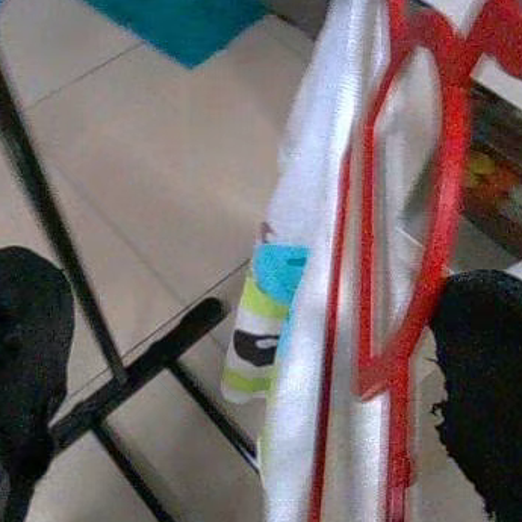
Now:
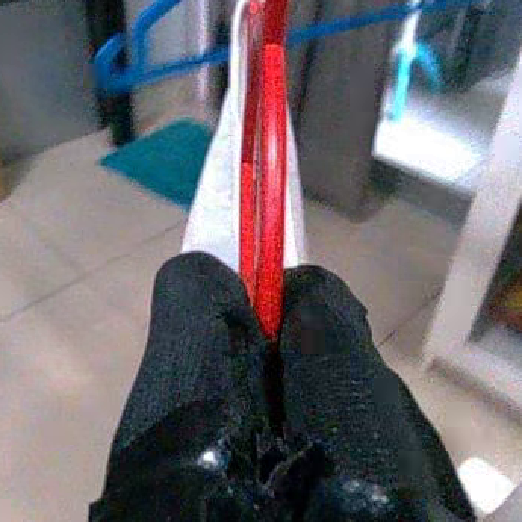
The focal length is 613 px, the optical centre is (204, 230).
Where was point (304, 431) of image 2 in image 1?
on the gripper
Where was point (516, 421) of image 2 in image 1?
hidden
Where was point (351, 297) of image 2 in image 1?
on the gripper
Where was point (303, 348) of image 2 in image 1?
on the gripper
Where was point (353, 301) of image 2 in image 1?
on the gripper
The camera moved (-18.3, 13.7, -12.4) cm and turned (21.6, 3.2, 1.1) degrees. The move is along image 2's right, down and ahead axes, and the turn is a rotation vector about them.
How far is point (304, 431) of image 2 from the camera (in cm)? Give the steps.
Same point in image 1: it moves with the camera, so can't triangulate
Depth by eye ≈ 6.5 cm
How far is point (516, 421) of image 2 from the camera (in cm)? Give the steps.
Same point in image 1: hidden, so can't triangulate
Depth by eye ≈ 97.2 cm
